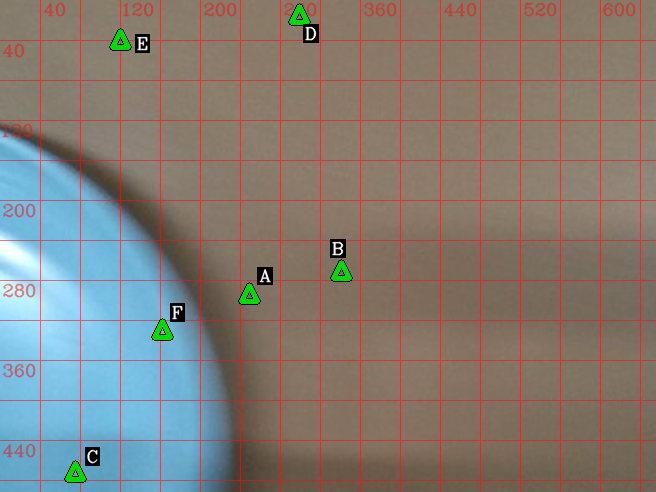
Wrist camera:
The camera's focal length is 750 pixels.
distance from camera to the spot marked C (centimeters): 23
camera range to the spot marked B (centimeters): 24
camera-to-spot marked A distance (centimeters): 24
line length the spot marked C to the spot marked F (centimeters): 6
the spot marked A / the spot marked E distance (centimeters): 9
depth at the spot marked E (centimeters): 24
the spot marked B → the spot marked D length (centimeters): 8
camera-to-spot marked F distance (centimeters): 22
